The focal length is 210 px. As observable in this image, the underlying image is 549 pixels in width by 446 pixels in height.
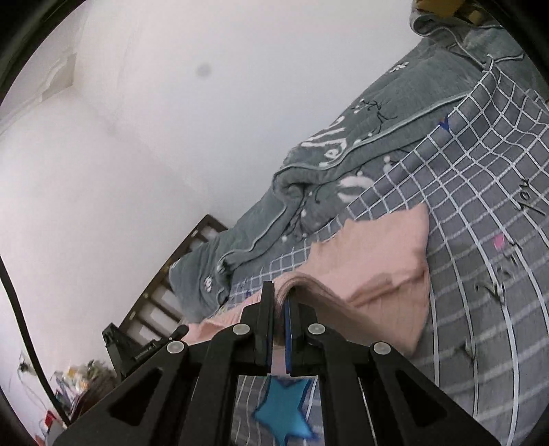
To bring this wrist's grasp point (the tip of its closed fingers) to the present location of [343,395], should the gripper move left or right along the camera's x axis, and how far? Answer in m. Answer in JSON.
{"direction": "right", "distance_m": 0.018}

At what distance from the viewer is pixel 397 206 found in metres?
0.38

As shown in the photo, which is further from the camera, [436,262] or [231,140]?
[231,140]

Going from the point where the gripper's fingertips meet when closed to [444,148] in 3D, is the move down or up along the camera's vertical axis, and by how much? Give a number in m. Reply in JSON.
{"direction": "up", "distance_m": 0.194}

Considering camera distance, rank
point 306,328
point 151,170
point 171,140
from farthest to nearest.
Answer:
point 151,170
point 171,140
point 306,328

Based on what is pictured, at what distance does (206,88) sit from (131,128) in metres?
0.76

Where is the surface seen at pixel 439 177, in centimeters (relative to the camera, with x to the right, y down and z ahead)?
(30.2, -10.7, 30.5)

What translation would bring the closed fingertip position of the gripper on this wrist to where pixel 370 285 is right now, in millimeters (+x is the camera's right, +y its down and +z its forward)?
(136, 41, 160)

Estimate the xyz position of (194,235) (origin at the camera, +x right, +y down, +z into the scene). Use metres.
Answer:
(-0.539, 0.009, 1.281)

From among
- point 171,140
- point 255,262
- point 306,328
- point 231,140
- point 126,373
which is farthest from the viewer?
point 171,140

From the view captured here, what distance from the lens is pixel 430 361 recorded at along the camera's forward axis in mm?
141

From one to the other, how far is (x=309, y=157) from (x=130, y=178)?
1244 mm

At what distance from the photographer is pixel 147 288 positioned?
0.97 meters

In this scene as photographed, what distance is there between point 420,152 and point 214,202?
1206 millimetres

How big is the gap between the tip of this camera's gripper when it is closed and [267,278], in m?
0.51

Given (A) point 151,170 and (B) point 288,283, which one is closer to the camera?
(B) point 288,283

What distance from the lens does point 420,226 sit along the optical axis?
0.27m

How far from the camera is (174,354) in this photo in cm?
6.1

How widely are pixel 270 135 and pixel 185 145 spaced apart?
21.03 inches

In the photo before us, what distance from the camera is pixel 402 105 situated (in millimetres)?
342

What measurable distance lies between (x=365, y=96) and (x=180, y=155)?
3.472ft

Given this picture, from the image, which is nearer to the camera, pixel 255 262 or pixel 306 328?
pixel 306 328

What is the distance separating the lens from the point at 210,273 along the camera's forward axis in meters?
0.94

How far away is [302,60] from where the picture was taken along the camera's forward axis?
1.977ft

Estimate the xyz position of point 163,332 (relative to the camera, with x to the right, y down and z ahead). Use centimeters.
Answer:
(-62.4, 53.6, 93.5)

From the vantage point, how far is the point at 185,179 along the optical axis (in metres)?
1.25

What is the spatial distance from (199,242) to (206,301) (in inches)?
19.29
